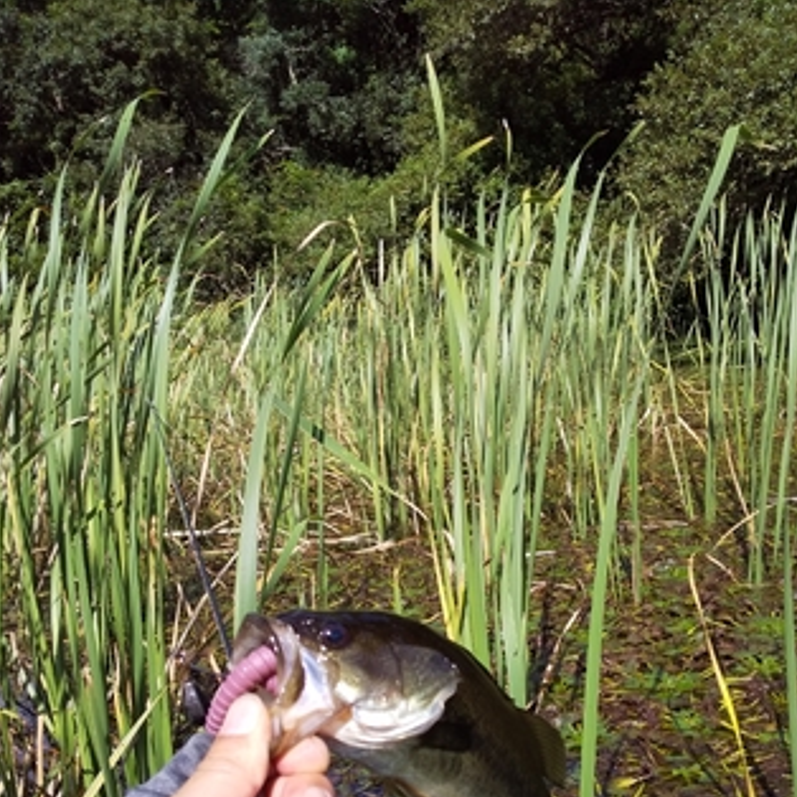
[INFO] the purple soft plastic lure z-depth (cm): 70.2
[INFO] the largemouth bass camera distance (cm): 75.3
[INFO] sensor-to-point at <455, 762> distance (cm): 77.3
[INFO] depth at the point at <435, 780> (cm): 76.7
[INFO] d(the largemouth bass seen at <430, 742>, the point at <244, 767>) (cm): 10.0
